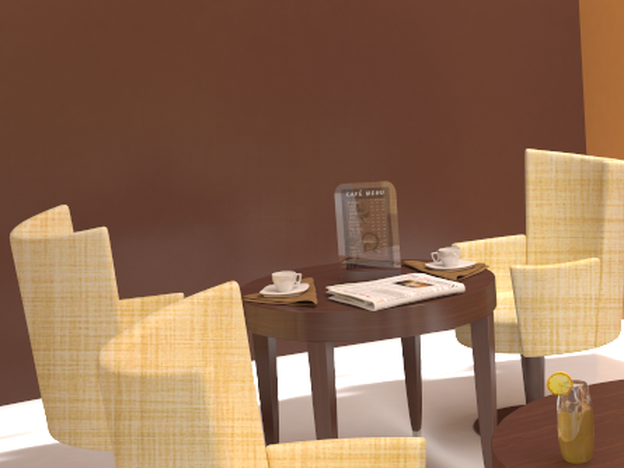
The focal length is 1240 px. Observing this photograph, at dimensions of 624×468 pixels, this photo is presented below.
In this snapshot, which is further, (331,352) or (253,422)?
(331,352)

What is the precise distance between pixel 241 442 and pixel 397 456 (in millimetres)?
314

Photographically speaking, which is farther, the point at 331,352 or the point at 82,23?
the point at 82,23

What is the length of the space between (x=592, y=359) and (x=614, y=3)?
162 centimetres

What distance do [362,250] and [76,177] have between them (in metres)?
1.57

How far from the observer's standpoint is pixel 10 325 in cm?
520

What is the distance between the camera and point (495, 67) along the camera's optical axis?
5836mm

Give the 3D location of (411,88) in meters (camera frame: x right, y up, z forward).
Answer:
(0.46, 0.67, 5.73)

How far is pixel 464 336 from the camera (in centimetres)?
457

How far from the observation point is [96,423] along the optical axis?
12.1 feet

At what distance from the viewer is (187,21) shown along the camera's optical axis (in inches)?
211

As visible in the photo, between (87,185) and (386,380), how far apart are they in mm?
1550

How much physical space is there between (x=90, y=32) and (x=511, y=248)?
196cm

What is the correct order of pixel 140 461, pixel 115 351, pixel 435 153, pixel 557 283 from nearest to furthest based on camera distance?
pixel 140 461 → pixel 115 351 → pixel 557 283 → pixel 435 153

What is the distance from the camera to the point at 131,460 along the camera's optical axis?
2009mm

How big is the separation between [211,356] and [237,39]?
125 inches

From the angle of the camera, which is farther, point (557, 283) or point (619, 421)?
point (557, 283)

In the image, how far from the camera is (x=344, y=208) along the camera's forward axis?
166 inches

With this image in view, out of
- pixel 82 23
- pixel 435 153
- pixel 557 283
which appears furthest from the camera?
pixel 435 153

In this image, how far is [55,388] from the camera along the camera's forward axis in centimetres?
374

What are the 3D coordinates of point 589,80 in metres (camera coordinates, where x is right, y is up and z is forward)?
(1.33, 0.74, 5.90)

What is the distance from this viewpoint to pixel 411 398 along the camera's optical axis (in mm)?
4626

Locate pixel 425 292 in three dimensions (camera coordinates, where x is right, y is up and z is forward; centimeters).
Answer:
(35, -18, 383)
